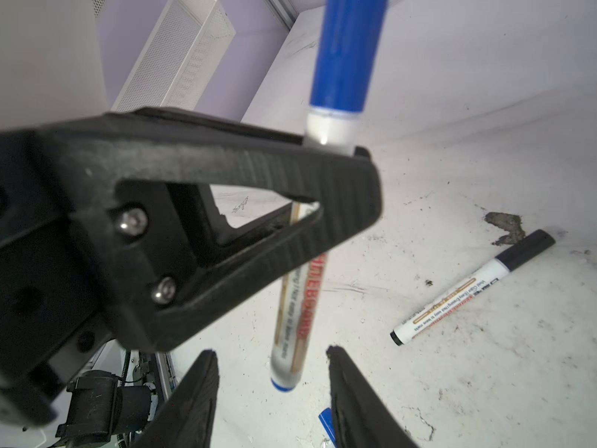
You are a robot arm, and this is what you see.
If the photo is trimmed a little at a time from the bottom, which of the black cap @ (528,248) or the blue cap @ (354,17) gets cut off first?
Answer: The black cap.
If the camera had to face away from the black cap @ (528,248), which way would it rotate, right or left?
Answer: Left.
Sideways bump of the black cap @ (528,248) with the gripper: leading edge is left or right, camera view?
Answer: Right.
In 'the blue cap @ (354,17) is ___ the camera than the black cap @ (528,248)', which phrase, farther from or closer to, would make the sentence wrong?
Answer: Farther from.
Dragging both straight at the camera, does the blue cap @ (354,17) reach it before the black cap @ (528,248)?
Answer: Yes.
